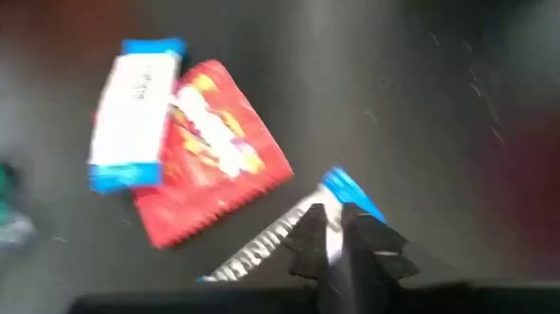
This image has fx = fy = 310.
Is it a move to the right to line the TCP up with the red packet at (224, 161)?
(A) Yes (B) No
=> B
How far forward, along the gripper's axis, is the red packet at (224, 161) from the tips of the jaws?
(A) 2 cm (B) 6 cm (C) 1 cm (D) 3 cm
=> B
